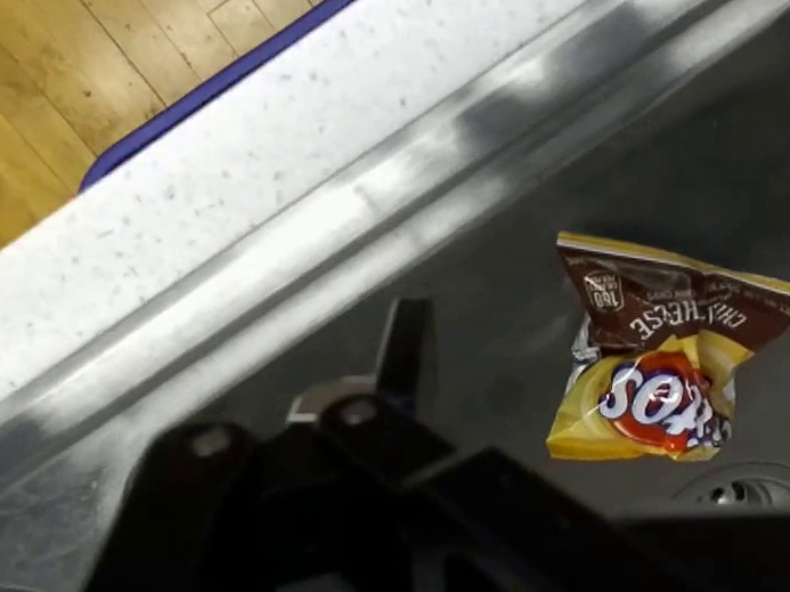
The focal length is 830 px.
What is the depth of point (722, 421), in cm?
39.7
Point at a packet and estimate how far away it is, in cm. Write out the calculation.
Position in the image: (684, 316)
Edges: (674, 458), (684, 257)
Apparent size = √((684 - 674)² + (458 - 257)²) = 201 px
Physical size ≈ 9.5 cm
Depth = focal length × physical size / apparent size = 830 × 9.5 / 201 = 39.2 cm
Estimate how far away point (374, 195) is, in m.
0.266
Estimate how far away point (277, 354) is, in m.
0.289
